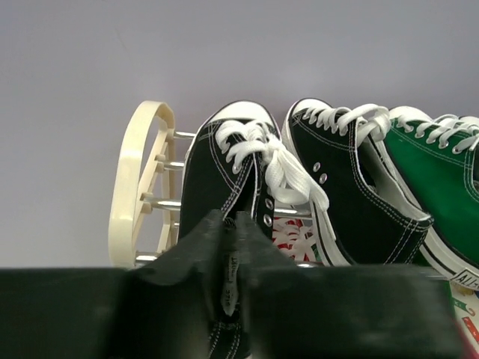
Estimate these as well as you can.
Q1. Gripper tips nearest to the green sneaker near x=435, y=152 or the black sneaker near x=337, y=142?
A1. the black sneaker

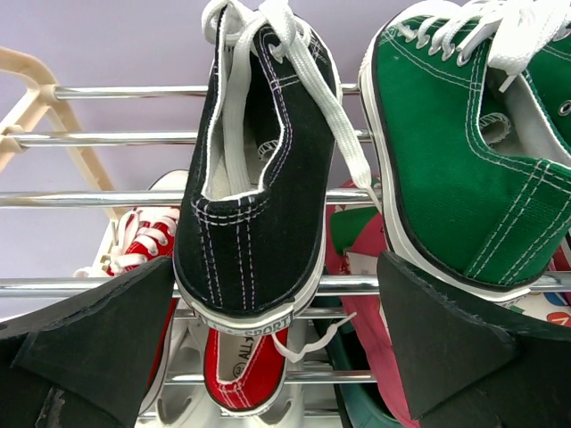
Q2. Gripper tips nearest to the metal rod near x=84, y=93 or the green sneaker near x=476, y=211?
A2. the green sneaker

